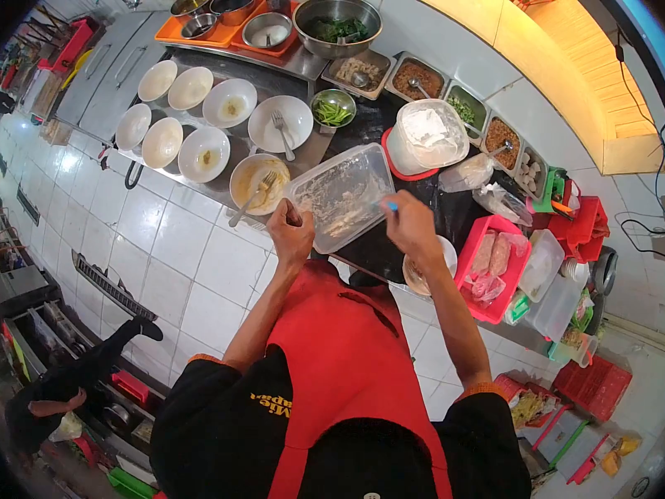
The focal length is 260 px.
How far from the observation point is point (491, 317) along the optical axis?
2.211 ft

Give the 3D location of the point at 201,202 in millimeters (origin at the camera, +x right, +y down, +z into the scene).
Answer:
(-841, -303, 1476)

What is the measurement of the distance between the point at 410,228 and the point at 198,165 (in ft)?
1.934

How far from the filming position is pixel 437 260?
42.3 centimetres

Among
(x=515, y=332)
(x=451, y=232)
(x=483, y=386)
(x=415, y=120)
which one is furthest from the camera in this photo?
(x=515, y=332)

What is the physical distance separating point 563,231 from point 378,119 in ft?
2.569

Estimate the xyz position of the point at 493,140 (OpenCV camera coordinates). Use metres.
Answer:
(0.486, -0.335, 0.611)

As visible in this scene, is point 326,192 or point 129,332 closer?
point 326,192

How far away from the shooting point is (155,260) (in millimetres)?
1481

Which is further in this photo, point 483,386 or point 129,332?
point 129,332

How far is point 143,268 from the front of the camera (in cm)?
147.0

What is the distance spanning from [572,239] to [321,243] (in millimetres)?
895

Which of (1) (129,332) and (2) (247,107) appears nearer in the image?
(2) (247,107)

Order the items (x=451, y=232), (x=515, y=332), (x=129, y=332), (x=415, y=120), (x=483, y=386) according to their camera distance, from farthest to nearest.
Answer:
1. (x=129, y=332)
2. (x=515, y=332)
3. (x=451, y=232)
4. (x=415, y=120)
5. (x=483, y=386)

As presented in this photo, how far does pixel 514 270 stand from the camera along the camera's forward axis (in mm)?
695

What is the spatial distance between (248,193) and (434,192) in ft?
1.738

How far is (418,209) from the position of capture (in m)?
0.427

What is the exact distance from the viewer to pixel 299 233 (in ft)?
1.510

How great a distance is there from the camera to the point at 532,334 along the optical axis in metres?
0.809

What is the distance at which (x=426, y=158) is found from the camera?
0.535m

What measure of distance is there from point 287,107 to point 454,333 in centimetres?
67.2

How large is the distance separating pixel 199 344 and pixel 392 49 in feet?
6.394

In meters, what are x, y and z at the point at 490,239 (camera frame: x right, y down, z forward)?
(0.506, -0.035, 0.710)
